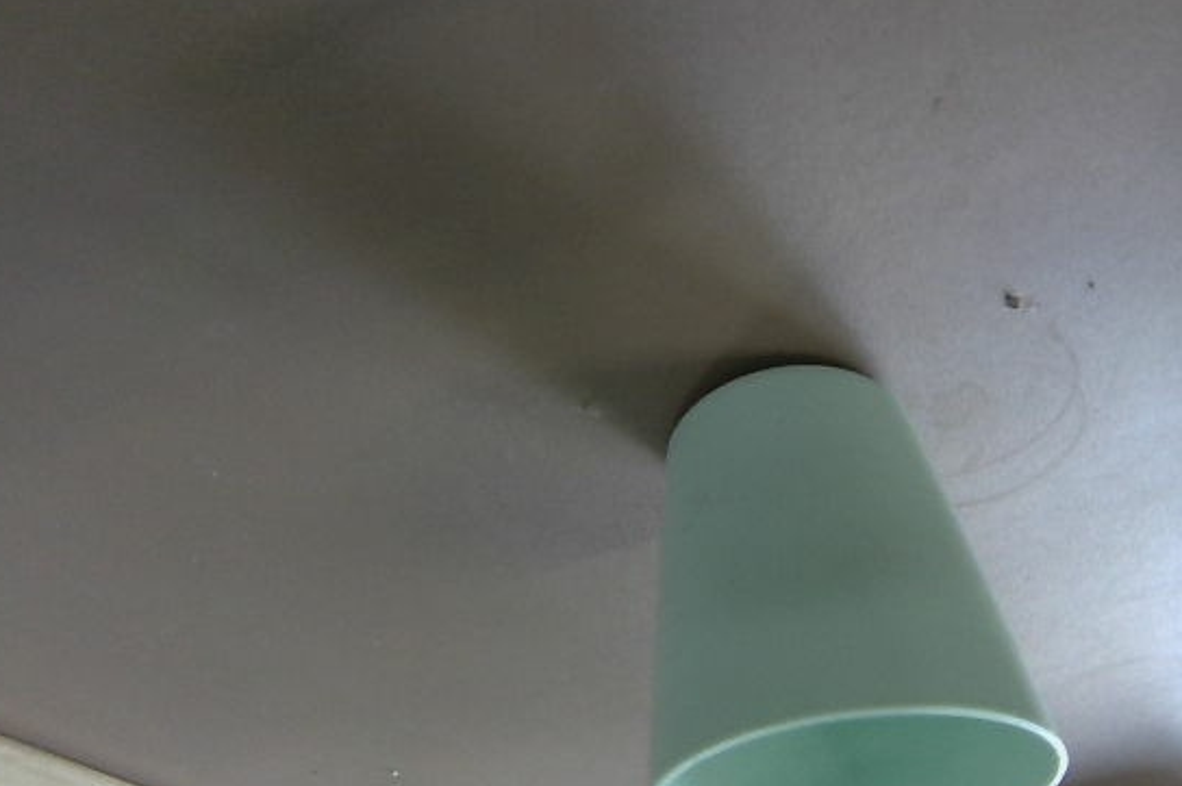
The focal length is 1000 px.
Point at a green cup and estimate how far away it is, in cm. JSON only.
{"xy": [850, 713], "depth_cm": 15.6}
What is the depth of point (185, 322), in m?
0.198
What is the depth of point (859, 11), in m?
0.161
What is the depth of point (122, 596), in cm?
26.6
